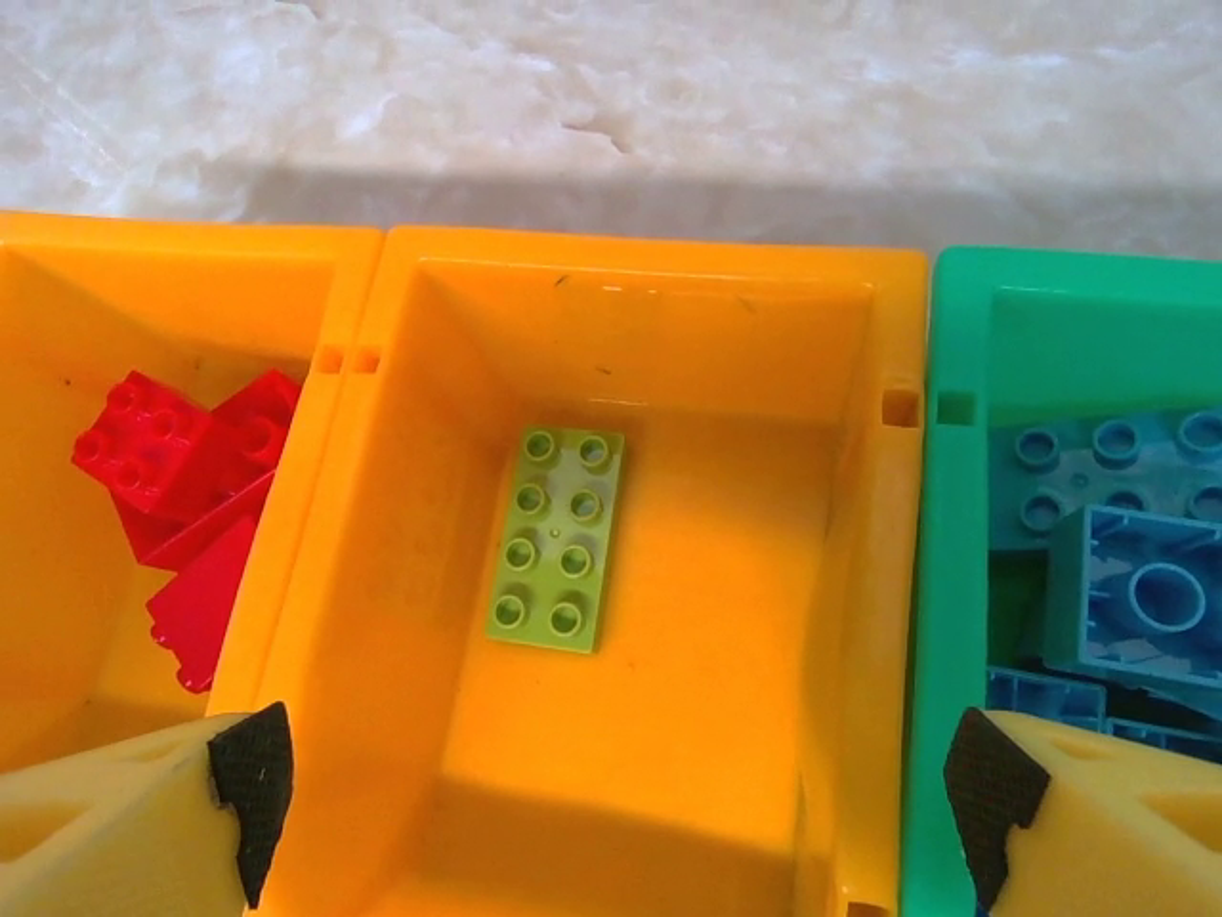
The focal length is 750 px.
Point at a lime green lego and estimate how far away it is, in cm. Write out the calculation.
Position in the image: (554, 549)
Edges: (539, 644), (571, 431)
Size in the image = sqrt((571 - 539)**2 + (644 - 431)**2) = 215 px
Real size ~ 6.2 cm
Depth = focal length * real size / size in the image = 750 * 6.2 / 215 = 21.6 cm
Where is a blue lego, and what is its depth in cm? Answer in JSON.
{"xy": [1156, 463], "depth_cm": 16.7}
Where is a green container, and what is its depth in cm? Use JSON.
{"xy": [1041, 335], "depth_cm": 15.3}
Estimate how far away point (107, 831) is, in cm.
6.4
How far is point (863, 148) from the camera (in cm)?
24.7
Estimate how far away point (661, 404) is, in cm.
22.7
